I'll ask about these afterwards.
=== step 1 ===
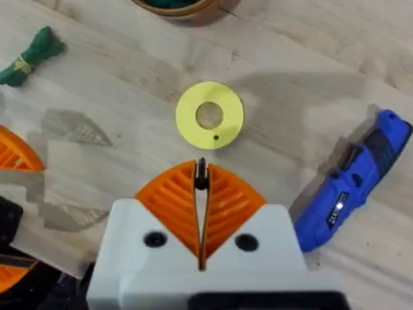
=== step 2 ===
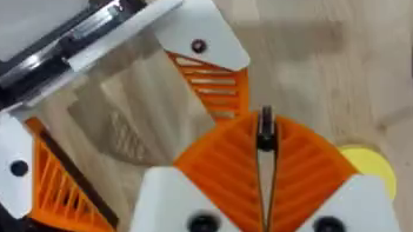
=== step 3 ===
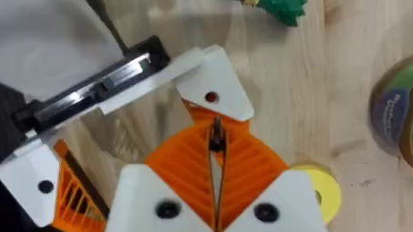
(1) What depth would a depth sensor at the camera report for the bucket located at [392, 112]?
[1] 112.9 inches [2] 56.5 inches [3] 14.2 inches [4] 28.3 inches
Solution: 3
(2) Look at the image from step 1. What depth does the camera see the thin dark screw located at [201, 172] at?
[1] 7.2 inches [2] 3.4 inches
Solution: 1
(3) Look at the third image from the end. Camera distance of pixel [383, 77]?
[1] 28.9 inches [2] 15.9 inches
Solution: 2
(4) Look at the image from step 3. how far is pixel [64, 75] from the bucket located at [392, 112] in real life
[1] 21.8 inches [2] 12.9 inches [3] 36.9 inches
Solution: 2
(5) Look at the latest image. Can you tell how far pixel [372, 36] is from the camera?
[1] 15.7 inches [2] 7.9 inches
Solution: 1
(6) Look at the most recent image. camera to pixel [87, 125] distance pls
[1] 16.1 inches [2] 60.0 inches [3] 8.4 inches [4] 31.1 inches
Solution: 1
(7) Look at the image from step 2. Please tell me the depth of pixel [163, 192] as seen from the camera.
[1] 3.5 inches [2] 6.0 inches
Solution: 2
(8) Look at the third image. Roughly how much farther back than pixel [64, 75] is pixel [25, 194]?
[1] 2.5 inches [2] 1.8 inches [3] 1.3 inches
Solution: 2
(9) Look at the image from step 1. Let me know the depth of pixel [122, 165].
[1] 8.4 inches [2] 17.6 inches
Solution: 2
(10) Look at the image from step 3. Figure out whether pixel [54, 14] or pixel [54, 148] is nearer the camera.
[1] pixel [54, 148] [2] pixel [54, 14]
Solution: 2
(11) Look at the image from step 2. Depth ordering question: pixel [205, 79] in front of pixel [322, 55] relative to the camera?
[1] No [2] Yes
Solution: 2
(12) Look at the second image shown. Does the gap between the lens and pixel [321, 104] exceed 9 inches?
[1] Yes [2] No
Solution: 1
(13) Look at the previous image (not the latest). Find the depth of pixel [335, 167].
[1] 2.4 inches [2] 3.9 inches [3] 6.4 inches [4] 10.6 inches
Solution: 3
